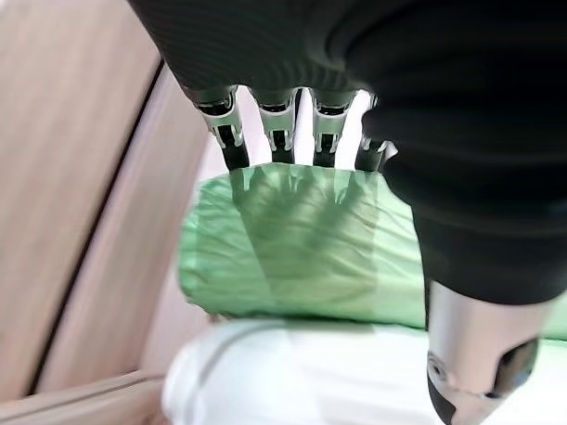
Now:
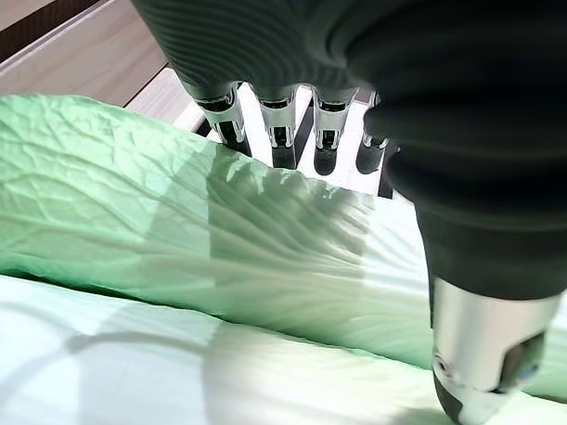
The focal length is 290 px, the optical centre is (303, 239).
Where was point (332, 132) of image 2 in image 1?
on the gripper
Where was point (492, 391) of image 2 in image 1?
on the gripper
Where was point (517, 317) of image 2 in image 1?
on the gripper
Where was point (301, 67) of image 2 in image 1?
on the gripper
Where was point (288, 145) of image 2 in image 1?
on the gripper
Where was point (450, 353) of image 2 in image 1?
on the gripper
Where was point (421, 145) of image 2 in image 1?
on the gripper
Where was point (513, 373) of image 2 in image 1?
on the gripper
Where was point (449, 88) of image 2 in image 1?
on the gripper
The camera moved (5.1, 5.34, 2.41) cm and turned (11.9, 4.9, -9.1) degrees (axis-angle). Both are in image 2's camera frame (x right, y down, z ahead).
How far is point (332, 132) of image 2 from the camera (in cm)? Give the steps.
Same point in image 1: it moves with the camera, so can't triangulate
Depth ≈ 14.6 cm
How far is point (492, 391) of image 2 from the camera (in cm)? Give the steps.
Same point in image 1: it moves with the camera, so can't triangulate
Depth ≈ 7.1 cm
